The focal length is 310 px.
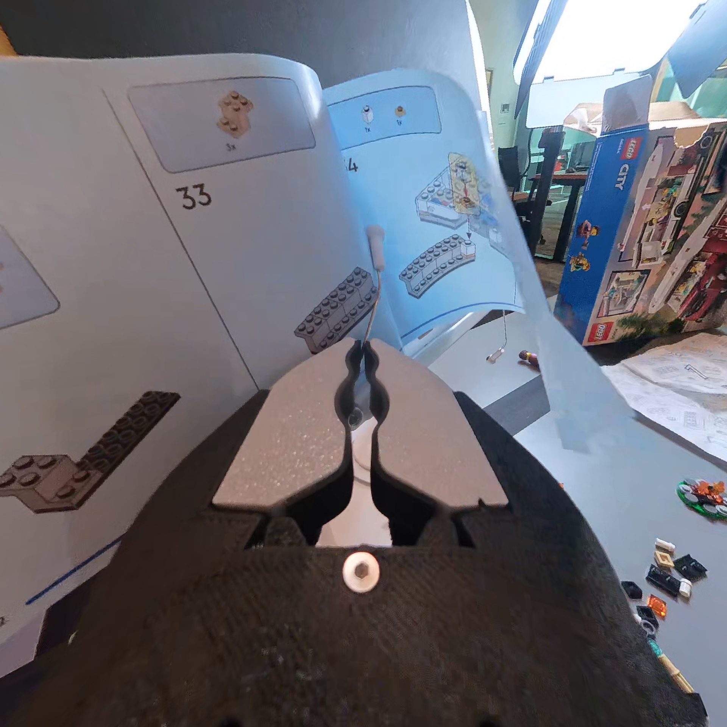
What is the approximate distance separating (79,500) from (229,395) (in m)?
0.052

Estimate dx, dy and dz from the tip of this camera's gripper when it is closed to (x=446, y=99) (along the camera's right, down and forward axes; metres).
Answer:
(0.044, -0.129, 0.015)

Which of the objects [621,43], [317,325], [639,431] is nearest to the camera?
[317,325]

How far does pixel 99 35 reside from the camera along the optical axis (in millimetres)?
91

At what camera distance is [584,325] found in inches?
17.33

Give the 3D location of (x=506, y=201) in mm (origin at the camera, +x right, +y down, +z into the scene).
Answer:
(84, -94, 178)

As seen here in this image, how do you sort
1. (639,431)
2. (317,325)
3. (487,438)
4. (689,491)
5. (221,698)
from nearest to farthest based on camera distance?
(221,698), (487,438), (317,325), (689,491), (639,431)

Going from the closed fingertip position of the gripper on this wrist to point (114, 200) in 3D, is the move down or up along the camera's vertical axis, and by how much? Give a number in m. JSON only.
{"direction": "up", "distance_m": 0.038}

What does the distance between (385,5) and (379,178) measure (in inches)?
3.80

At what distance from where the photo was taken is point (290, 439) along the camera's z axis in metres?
0.079

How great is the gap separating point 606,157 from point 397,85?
0.371m

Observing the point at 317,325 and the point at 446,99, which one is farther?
the point at 446,99

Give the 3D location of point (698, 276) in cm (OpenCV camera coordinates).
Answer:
(45.1, -11.7, 41.1)

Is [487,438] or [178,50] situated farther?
[178,50]

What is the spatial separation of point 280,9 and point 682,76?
2.040 feet

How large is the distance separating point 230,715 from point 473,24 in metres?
0.364

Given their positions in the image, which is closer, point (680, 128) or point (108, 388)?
point (108, 388)

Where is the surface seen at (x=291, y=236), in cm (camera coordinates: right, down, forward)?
(-2.8, -4.9, 11.8)

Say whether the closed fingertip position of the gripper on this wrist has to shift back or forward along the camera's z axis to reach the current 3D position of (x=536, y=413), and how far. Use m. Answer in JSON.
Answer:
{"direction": "forward", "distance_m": 0.207}

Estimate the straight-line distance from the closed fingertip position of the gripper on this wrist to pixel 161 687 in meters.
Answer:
0.120

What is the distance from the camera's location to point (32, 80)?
7.7 centimetres

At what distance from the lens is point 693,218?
1.211 feet

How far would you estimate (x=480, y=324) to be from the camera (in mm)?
558

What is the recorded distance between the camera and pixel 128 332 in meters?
0.094

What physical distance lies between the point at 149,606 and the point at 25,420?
7.3 centimetres

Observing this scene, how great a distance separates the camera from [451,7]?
19.6 cm

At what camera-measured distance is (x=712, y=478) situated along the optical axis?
26.8 centimetres
